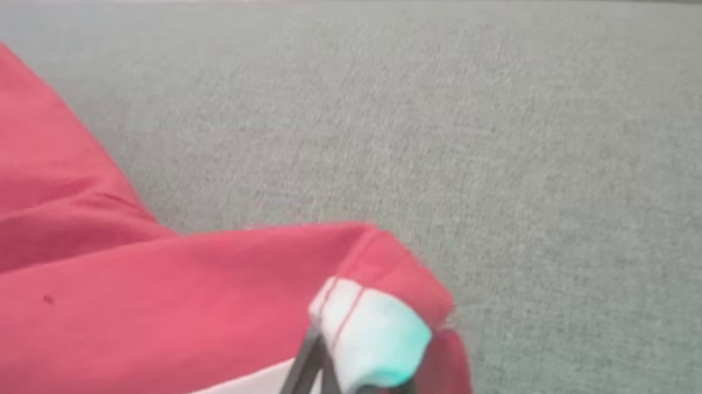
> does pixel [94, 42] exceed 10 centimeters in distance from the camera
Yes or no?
Yes.
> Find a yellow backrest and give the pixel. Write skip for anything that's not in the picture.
skip
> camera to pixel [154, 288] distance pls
12.4 centimeters.
